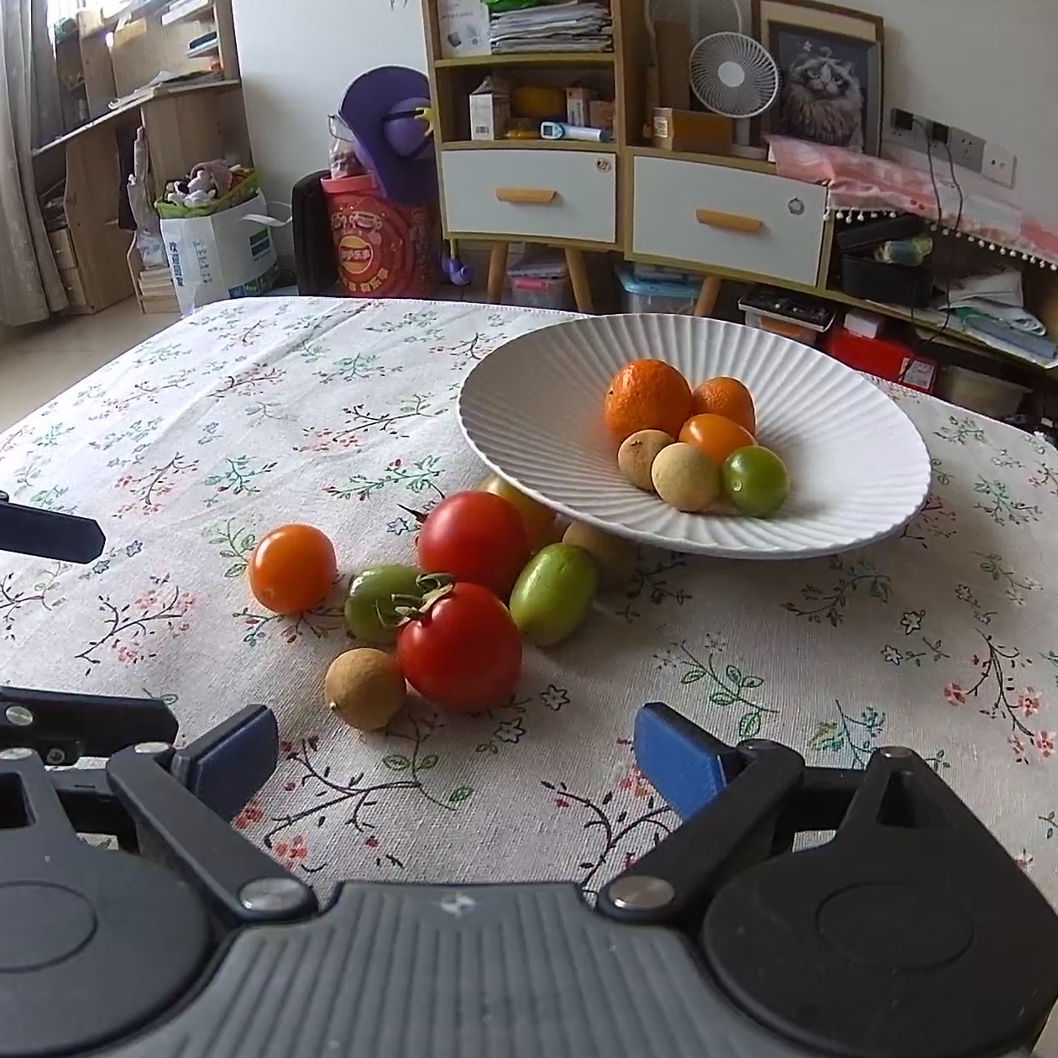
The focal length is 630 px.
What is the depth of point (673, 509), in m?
0.232
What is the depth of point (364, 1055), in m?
0.036
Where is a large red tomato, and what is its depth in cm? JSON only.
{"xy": [458, 654], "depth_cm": 17.3}
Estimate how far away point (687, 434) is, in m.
0.248
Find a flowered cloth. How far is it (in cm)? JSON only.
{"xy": [971, 639], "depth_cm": 18.0}
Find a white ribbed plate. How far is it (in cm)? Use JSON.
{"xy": [528, 407], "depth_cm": 28.1}
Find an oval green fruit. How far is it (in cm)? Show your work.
Position in the image: (556, 585)
Endpoints: (533, 644), (572, 546)
Size in pixels = √((572 − 533)² + (644 − 546)²) = 105 px
True size ≈ 3.4 cm
Depth = focal length × true size ÷ size in pixels = 630 × 3.4 ÷ 105 = 20.4 cm
